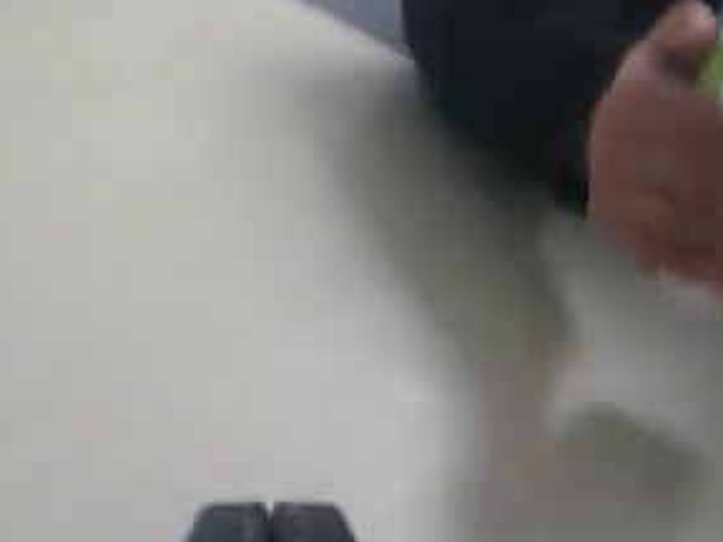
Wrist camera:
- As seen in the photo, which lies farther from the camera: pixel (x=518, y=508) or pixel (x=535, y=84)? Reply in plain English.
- I'd go with pixel (x=535, y=84).
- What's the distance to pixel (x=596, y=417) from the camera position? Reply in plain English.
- Roughly 63.6 centimetres.
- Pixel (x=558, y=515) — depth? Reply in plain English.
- Roughly 56.8 centimetres.
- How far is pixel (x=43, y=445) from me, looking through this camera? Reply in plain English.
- Pixel (x=43, y=445) sits about 50.8 centimetres away.
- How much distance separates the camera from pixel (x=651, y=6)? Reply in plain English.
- 80.4 centimetres.
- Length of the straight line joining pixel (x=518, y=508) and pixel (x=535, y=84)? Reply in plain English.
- Straight line: 27.6 centimetres.
